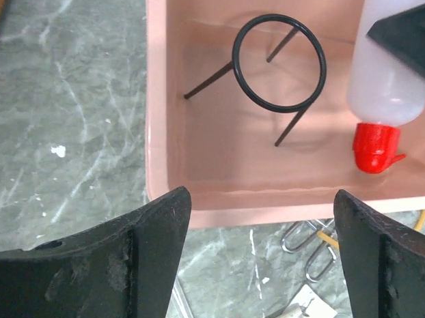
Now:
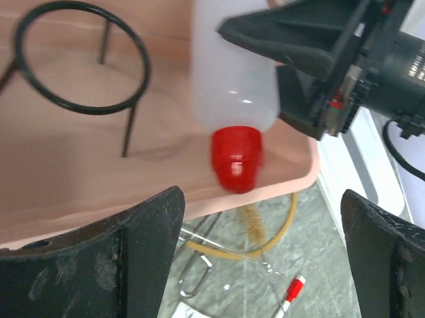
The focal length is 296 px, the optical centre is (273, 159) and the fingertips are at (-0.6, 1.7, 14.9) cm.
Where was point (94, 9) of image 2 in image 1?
[292, 21]
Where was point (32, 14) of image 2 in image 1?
[247, 27]
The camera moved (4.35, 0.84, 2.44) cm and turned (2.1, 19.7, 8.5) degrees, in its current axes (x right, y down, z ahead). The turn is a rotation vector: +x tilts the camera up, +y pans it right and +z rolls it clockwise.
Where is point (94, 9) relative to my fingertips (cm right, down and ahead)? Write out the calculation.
In image 1: (292, 21)
Lens distortion: small
Corrected for the turn = (292, 21) rotated by (-2.1, -19.7, -8.5) degrees = (168, 34)
Shift in x = 168 - 94 = 74 px
Pixels from centre = 168 - 273 = -105 px
Depth = (focal length * move right - pixels from centre * move ahead) / shift = (296 * 4.35 - (-105) * 2.44) / 74 = (1287.6 - (-256.2)) / 74 = 1543.8 / 74 = 20.9 cm
Right of the camera ≈ -12.8 cm
Down from the camera ≈ -10.8 cm
From the fingertips = (right, down, depth) - fingertips = (-12.8, -10.8, 20.9) - (-0.6, 1.7, 14.9) = (-12.2, -12.5, 6.0) cm
If I closed now, would that point be between the fingertips? no
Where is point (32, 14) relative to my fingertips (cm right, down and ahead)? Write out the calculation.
In image 1: (247, 27)
Lens distortion: small
Corrected for the turn = (247, 27) rotated by (-2.1, -19.7, -8.5) degrees = (117, 40)
Shift in x = 117 - 32 = 85 px
Pixels from centre = 117 - 273 = -156 px
Depth = (focal length * move right - pixels from centre * move ahead) / shift = (296 * 4.35 - (-156) * 2.44) / 85 = (1287.6 - (-380.64)) / 85 = 1668.24 / 85 = 19.6 cm
Right of the camera ≈ -16.2 cm
Down from the camera ≈ -9.7 cm
From the fingertips = (right, down, depth) - fingertips = (-16.2, -9.7, 19.6) - (-0.6, 1.7, 14.9) = (-15.6, -11.4, 4.7) cm
If I closed now, would that point be between the fingertips? no
